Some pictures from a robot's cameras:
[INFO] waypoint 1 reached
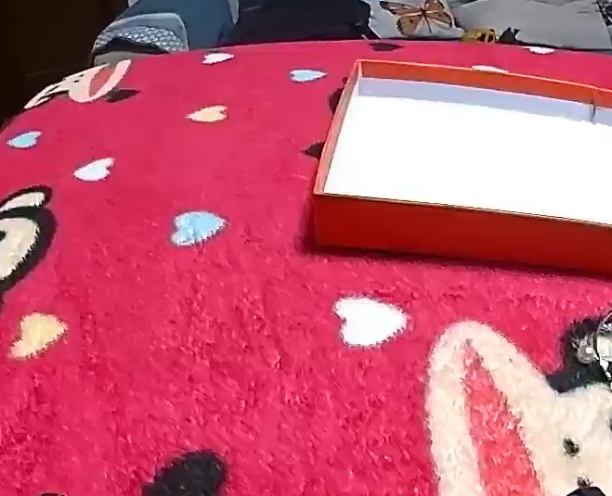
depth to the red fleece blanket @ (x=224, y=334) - 9.8 inches.
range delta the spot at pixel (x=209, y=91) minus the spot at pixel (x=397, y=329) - 9.6 inches.
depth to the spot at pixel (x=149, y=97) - 19.4 inches.
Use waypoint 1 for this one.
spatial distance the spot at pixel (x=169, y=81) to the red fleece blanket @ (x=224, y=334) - 13.9 inches.
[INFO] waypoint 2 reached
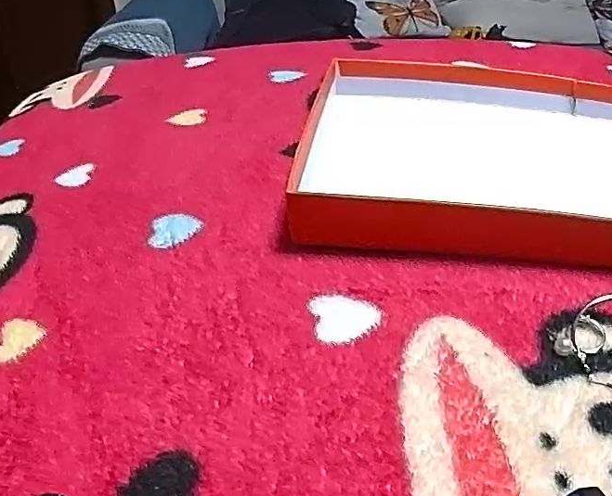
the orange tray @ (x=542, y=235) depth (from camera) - 10.1 inches.
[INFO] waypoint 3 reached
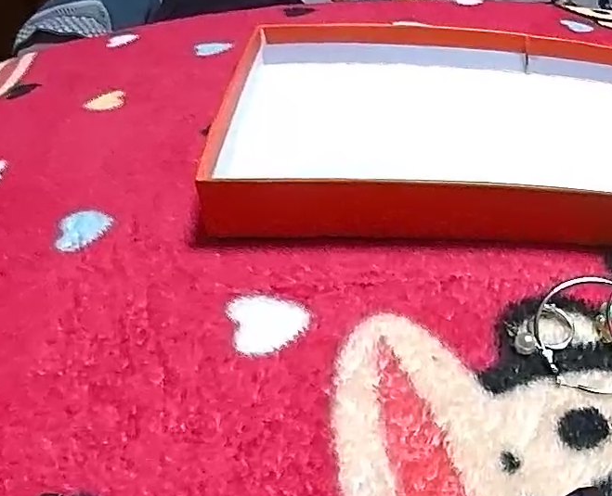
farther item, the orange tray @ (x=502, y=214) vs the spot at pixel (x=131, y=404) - The orange tray @ (x=502, y=214).
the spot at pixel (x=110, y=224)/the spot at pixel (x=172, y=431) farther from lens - The spot at pixel (x=110, y=224).
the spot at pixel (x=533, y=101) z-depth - 13.3 inches.
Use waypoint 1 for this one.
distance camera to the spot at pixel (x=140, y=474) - 7.6 inches.
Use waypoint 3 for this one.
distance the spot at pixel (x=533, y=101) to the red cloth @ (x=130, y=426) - 11.9 inches.
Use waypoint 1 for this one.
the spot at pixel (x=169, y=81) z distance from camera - 20.6 inches.
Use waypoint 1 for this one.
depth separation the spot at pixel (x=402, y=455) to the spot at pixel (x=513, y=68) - 12.2 inches.
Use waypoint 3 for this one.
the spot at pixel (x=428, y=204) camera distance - 9.0 inches.
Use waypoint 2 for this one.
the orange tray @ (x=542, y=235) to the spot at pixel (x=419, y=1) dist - 64.8 inches.
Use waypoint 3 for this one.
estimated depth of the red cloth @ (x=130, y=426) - 7.2 inches.
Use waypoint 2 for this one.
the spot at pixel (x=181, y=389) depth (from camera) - 8.8 inches.
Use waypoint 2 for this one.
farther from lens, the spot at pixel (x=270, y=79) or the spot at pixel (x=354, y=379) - The spot at pixel (x=270, y=79).
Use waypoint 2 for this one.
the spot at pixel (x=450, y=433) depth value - 7.7 inches.
